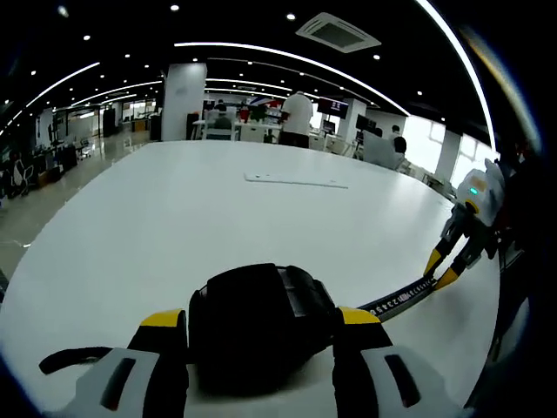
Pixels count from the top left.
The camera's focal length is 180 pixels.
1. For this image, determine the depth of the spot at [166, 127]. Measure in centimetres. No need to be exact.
382 centimetres from the camera.
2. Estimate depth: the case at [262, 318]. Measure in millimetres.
Its depth is about 71 millimetres.
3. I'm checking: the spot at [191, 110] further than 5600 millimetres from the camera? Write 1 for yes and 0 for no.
0
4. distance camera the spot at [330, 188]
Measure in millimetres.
I'd say 389 millimetres.
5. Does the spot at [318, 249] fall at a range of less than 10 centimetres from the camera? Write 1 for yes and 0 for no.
0
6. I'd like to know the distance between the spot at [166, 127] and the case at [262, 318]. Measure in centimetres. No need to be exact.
About 521 centimetres, straight-line.
